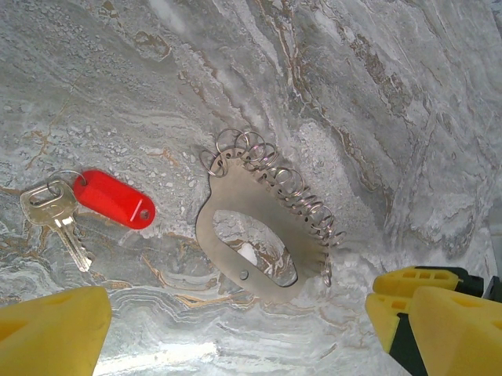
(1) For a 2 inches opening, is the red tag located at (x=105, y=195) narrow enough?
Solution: yes
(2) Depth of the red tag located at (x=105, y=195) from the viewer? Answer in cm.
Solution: 17 centimetres
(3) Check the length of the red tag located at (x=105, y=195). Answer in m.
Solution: 0.05 metres
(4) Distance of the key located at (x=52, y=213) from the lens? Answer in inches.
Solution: 6 inches
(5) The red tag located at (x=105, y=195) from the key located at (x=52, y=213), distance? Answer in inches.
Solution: 1 inch
